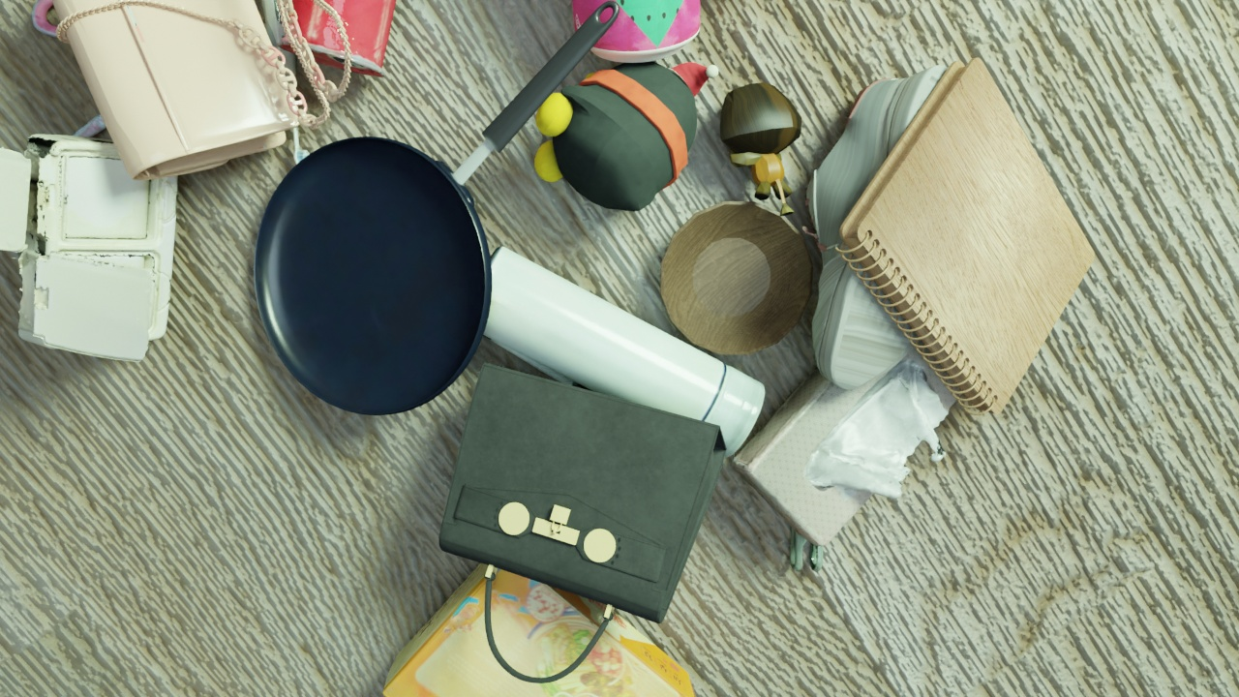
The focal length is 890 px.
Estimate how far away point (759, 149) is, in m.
0.62
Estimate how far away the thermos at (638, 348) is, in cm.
67.0
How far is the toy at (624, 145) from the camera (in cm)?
63.5
